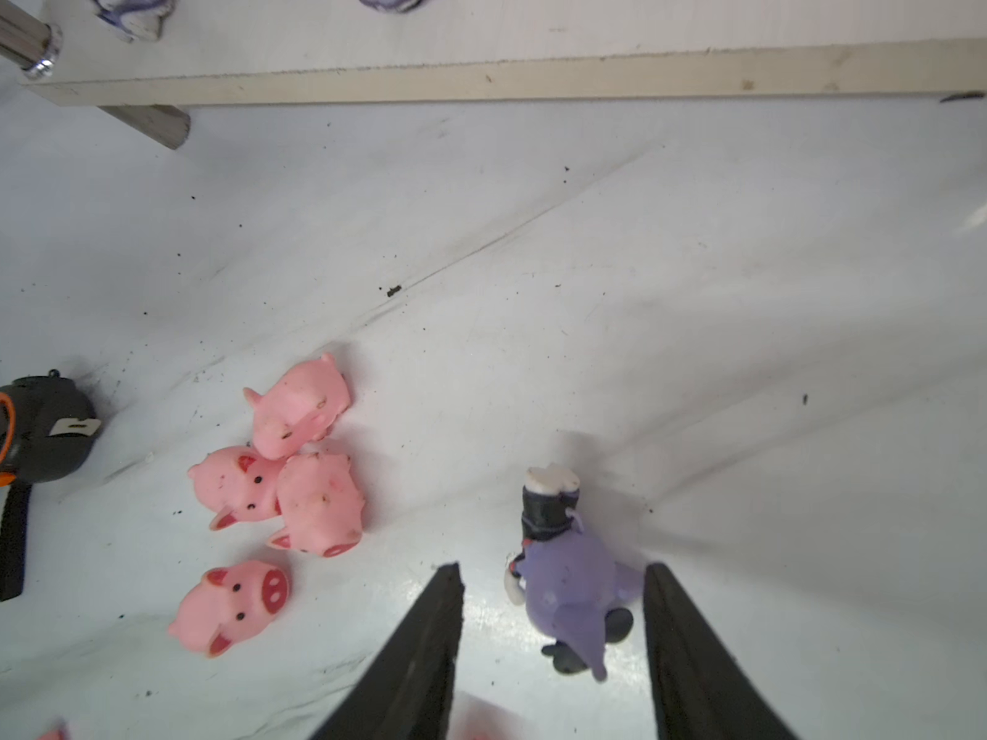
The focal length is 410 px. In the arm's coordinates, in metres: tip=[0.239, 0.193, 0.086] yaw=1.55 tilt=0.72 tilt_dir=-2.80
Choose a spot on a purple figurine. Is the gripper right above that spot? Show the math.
Purple figurine: pixel (574, 594)
Where the gripper would land: (590, 533)
Offset right in the picture ≈ -0.004 m
Offset up in the picture ≈ -0.016 m
Picture right, in the arm's axes = (cos(yaw), sin(yaw)) = (cos(1.55), sin(1.55)) = (0.021, 1.000)
Picture up, in the arm's axes = (-sin(yaw), cos(yaw)) = (-1.000, 0.021)
Move = offset right × picture right + offset up × picture up = -0.004 × (0.021, 1.000) + (-0.016) × (-1.000, 0.021) = (0.016, -0.004) m
Target = tip + move = (0.239, 0.193) + (0.016, -0.004) = (0.255, 0.189) m
Length of the move = √(0.016² + (-0.004)²) = 0.016 m
Lined up (within 0.02 m)? 0.016 < 0.02, so yes
